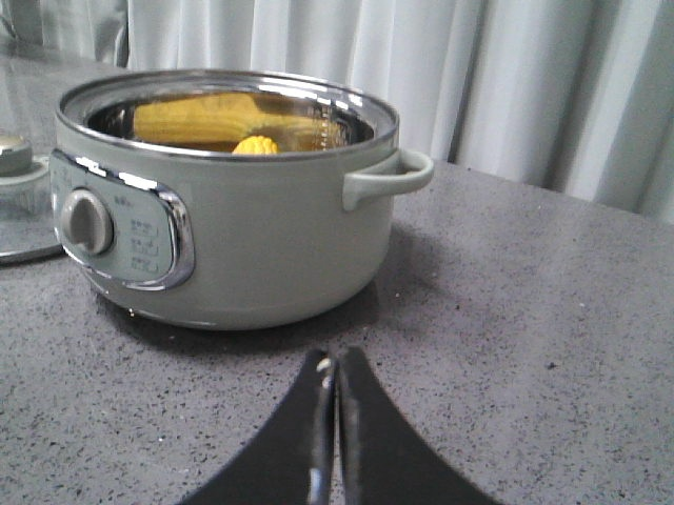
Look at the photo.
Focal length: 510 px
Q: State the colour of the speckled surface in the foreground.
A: The speckled surface is dark grey.
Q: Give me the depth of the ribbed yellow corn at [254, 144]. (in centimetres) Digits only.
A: 45.2
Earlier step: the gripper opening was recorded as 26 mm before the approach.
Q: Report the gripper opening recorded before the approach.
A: 26 mm
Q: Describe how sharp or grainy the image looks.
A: The image is somewhat soft and low in resolution, though the main objects are still clear.
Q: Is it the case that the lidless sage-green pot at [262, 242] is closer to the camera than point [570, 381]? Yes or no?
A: Yes.
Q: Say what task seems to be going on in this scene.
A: The robot seems to be putting corn into a cooking pot or taking it out.
